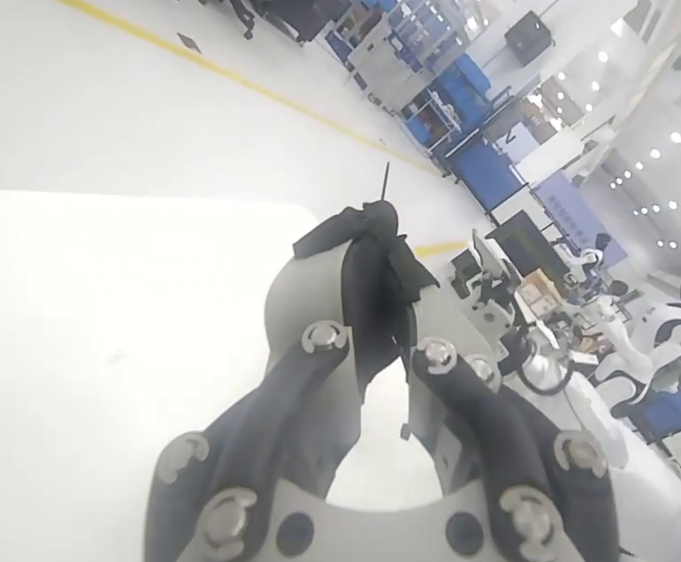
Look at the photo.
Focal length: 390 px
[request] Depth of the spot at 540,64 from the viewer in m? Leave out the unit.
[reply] 4.70
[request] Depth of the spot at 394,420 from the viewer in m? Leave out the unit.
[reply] 0.60
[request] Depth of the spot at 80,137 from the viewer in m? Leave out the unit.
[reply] 1.44
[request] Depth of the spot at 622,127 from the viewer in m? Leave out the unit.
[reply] 5.59
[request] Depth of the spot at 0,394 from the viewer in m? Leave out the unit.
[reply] 0.31
